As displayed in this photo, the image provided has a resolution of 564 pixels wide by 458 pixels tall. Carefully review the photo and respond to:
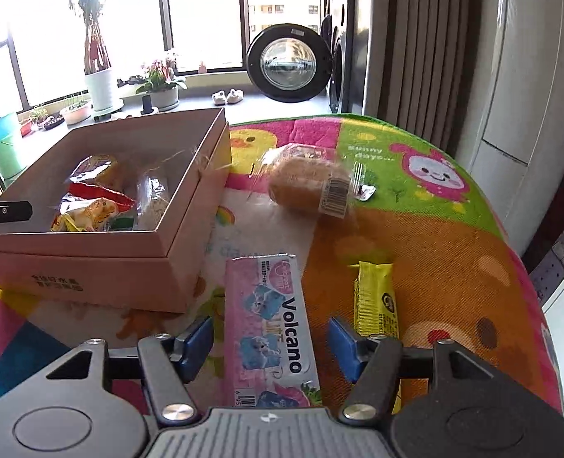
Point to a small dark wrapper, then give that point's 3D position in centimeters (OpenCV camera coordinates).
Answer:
(365,193), at (8.0, -3.5, 28.9)

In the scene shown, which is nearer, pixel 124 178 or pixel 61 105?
pixel 124 178

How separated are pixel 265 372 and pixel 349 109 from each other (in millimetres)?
1278

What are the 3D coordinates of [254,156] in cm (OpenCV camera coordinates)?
(-3.1, -8.5, 35.3)

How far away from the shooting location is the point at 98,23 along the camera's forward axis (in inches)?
72.44

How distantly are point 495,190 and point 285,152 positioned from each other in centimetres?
66.7

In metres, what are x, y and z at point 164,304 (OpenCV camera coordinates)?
(-0.075, 0.048, 0.184)

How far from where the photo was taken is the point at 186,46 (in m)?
2.328

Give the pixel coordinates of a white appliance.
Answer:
[534, 93]

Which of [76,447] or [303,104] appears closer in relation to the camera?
[76,447]

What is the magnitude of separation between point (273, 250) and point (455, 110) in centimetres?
83.9

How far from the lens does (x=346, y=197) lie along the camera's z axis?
0.242m

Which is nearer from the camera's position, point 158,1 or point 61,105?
point 158,1

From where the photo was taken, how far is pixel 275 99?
1.761 metres

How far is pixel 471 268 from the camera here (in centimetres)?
21.3

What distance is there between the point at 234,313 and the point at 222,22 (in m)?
2.790

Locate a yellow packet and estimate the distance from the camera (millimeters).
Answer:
(375, 300), 172 millimeters

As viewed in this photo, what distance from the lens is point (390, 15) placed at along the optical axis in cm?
64.0

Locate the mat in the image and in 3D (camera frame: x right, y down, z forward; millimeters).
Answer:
[431,238], at (126, 7, 239)

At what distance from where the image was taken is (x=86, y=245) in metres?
0.152

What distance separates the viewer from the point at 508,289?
199 millimetres
